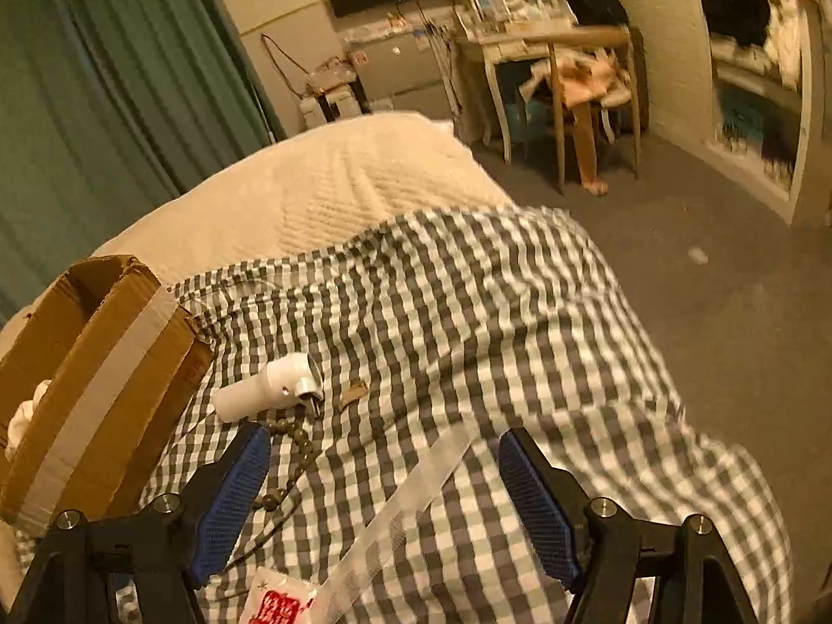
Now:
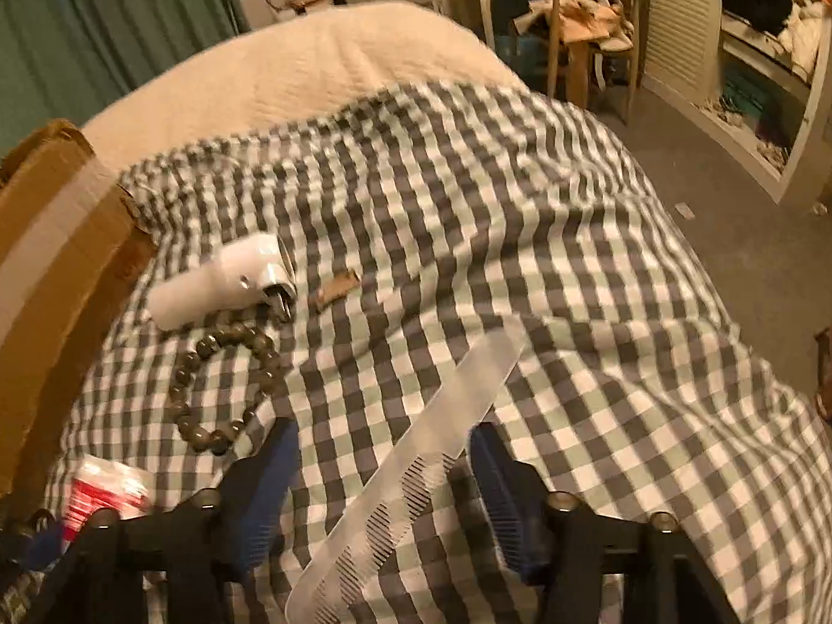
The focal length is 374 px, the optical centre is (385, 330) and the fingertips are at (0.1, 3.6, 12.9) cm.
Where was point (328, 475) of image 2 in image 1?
[344, 523]
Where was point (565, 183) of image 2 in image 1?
[517, 301]
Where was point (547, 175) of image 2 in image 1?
[505, 294]
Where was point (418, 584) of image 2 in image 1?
[396, 591]
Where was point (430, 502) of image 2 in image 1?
[405, 538]
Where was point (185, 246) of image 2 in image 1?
[237, 355]
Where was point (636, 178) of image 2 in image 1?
[597, 272]
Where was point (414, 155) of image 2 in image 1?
[407, 284]
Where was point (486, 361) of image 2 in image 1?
[449, 445]
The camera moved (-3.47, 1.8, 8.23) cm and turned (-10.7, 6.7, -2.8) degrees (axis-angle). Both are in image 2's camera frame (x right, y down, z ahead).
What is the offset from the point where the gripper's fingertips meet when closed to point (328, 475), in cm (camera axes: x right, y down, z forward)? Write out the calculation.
Same point in image 1: (344, 523)
Lens distortion: too large to triangulate
Estimated depth ~ 16.0 cm
Right of the camera ~ -2.6 cm
Down from the camera ~ 6.6 cm
From the fingertips = (right, down, depth) - fingertips = (-2.6, 6.6, 16.0) - (0.1, 3.6, 12.9) = (-2.7, 3.0, 3.1) cm
Between the fingers? no
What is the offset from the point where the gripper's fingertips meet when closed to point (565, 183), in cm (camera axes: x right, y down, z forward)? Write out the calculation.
Same point in image 1: (517, 301)
Lens distortion: too large to triangulate
Estimated depth ~ 18.7 cm
Right of the camera ~ 10.5 cm
Down from the camera ~ -8.6 cm
From the fingertips = (right, down, depth) - fingertips = (10.5, -8.6, 18.7) - (0.1, 3.6, 12.9) = (10.4, -12.2, 5.8) cm
Between the fingers? no
